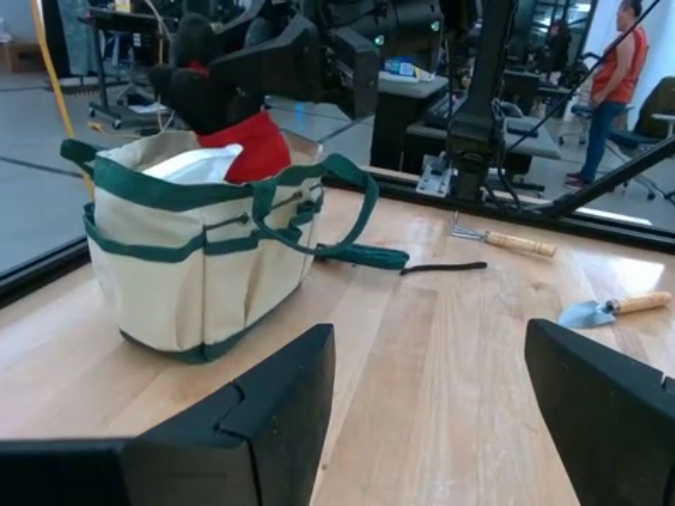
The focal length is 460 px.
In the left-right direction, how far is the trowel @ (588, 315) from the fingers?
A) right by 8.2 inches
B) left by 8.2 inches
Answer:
A
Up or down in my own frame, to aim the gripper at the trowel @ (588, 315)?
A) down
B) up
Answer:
A
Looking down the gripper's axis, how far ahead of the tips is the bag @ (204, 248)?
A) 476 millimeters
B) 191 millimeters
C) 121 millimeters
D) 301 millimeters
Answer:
B
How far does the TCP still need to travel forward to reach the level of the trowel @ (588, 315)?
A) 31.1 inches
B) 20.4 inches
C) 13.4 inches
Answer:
C
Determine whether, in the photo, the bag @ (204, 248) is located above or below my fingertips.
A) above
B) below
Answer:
A
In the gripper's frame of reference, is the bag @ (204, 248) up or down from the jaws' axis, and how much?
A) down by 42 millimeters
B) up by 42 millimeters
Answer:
A
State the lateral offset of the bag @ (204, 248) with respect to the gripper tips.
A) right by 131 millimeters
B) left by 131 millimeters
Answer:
B
